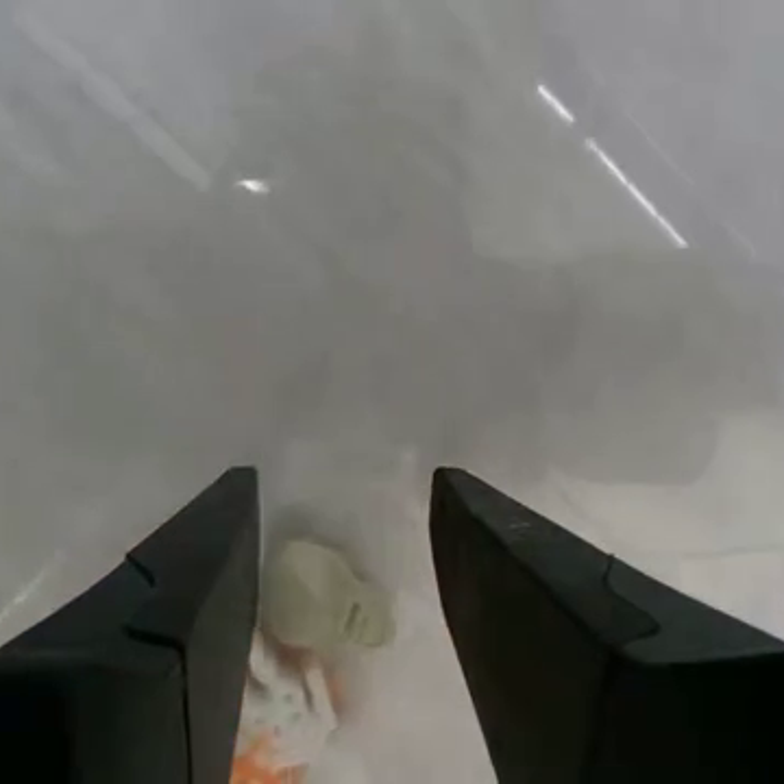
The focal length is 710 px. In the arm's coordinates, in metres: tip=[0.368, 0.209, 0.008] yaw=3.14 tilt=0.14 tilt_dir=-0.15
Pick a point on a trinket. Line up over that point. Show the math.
Trinket: pixel (327, 597)
Going straight down, the gripper lands at: (364, 478)
Error right in the picture ≈ -0.006 m
Error up in the picture ≈ -0.020 m
Picture right, in the arm's axes = (cos(yaw), sin(yaw)) = (cos(3.14), sin(3.14)) = (-1.000, 0.002)
Picture up, in the arm's axes = (-sin(yaw), cos(yaw)) = (-0.002, -1.000)
Move = error right × picture right + error up × picture up = -0.006 × (-1.000, 0.002) + (-0.020) × (-0.002, -1.000) = (0.006, 0.020) m
Goal = tip + move = (0.368, 0.209) + (0.006, 0.020) = (0.374, 0.229) m
Length of the move = √(0.006² + 0.020²) = 0.021 m
Lined up already (within 0.02 m)? 0.021 ≥ 0.02, so no
